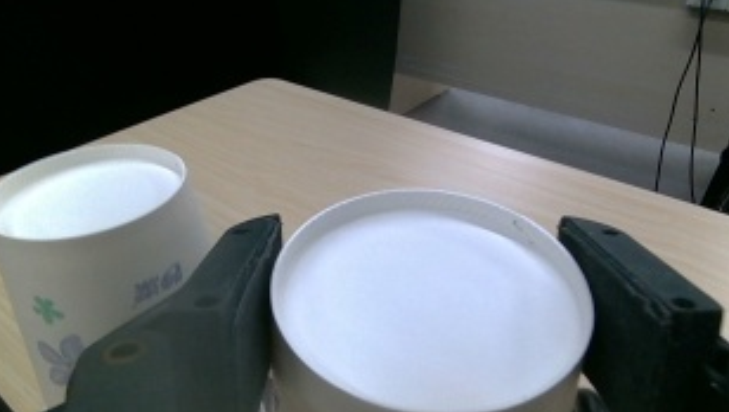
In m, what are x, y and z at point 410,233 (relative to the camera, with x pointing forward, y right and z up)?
(0.096, 0.009, -0.005)

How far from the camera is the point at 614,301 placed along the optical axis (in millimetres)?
80

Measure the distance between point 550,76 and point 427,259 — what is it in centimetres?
151.0

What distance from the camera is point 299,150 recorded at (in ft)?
1.56

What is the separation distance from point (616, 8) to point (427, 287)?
143.9 centimetres

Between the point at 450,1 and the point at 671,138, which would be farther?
the point at 450,1

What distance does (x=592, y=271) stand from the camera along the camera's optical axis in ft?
0.28

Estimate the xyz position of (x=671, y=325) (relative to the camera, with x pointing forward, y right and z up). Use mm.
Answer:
(67, 41, -16)

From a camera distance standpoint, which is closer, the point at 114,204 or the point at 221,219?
the point at 114,204

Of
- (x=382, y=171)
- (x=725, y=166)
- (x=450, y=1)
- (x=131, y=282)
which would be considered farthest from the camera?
(x=450, y=1)

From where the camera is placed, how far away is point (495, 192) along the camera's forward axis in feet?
1.34

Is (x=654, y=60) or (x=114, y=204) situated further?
(x=654, y=60)

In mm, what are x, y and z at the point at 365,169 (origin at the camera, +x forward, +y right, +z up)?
(445, 1, 31)

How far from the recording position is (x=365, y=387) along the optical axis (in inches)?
2.74

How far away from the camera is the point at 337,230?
96mm

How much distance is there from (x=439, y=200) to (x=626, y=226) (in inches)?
12.68

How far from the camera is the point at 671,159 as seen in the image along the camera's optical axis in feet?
4.45

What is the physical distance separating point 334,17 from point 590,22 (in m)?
0.66

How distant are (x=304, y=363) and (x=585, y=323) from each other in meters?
0.04

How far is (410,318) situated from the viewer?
80mm

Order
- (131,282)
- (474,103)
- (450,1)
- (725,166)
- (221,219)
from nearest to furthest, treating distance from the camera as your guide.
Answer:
(131,282) → (221,219) → (725,166) → (450,1) → (474,103)

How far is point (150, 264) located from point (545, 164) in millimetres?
380

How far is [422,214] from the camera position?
0.10m
